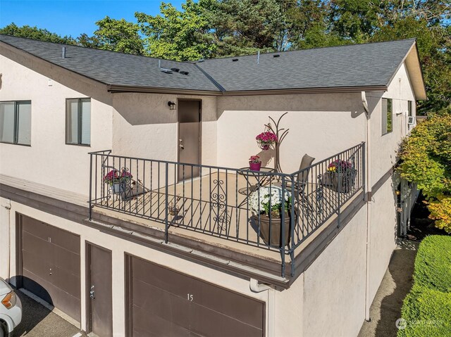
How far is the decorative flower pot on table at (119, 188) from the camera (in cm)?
603.5
